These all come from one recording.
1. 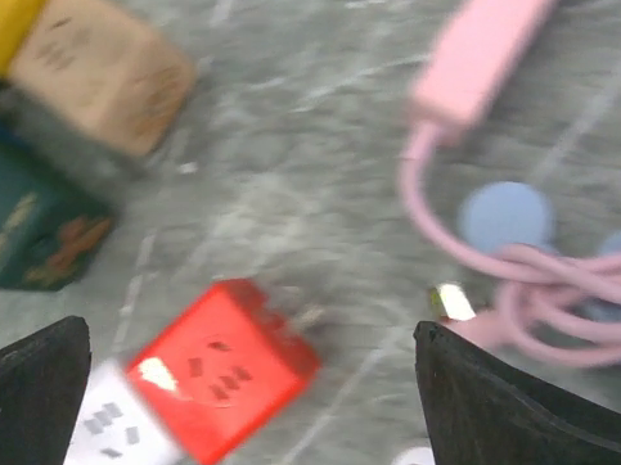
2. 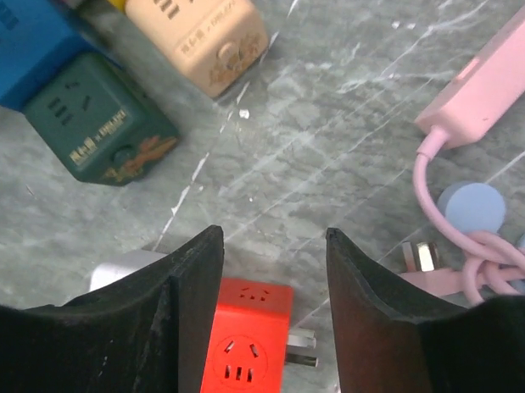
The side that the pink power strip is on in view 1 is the right.
